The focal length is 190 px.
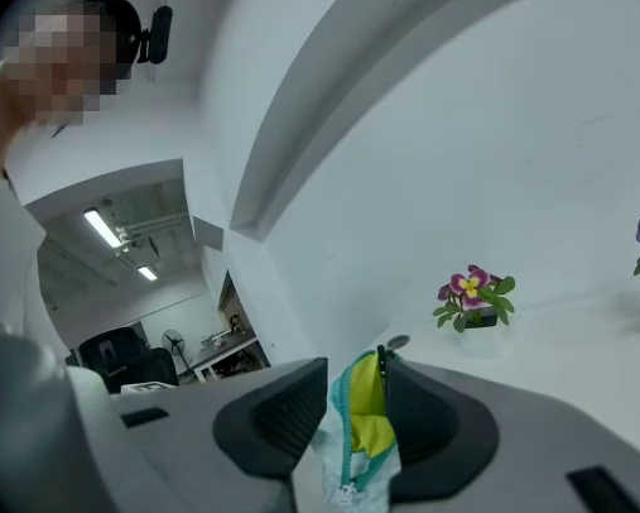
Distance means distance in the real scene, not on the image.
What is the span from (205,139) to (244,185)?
854 mm

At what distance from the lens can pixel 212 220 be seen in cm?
110.5

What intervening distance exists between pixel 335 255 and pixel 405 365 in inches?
23.27

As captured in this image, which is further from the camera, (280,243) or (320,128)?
(280,243)

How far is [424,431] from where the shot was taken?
0.053 meters

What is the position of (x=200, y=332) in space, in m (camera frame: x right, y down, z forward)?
(-3.090, 1.867, 4.370)

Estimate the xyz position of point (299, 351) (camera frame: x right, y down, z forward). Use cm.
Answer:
(-13.4, 56.8, 107.9)

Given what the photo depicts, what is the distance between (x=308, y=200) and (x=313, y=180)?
0.080 m

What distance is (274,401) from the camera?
6.6 cm

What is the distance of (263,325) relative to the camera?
106.2 cm

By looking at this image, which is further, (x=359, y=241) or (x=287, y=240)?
(x=287, y=240)

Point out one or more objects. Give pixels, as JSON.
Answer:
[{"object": "pouch", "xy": [364, 423]}]

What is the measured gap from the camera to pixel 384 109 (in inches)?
14.94

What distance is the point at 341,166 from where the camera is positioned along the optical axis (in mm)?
536

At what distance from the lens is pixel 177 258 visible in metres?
4.235

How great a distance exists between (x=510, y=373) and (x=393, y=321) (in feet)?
1.277

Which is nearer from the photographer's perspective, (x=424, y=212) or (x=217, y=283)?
(x=424, y=212)

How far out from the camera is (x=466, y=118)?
25.3 cm
